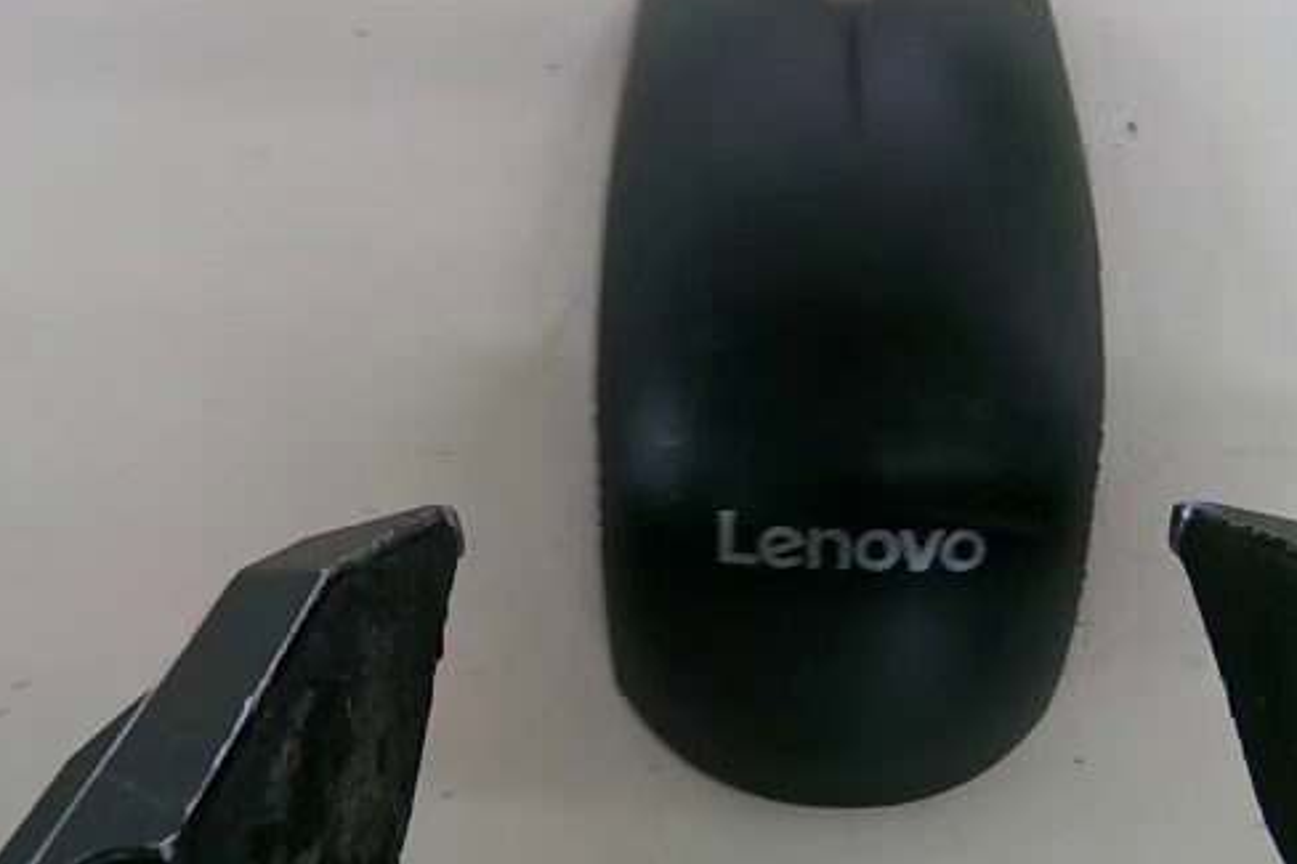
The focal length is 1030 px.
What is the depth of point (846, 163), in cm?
11.6
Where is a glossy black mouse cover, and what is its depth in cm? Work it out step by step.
Position in the image: (851, 299)
Edges: (599, 366), (1101, 366)
Size in pixels = 1101 - 599 = 502 px
True size ≈ 5.6 cm
Depth = focal length · true size / size in pixels = 1030 · 5.6 / 502 = 11.5 cm
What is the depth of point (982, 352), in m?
0.108
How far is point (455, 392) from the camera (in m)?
0.130
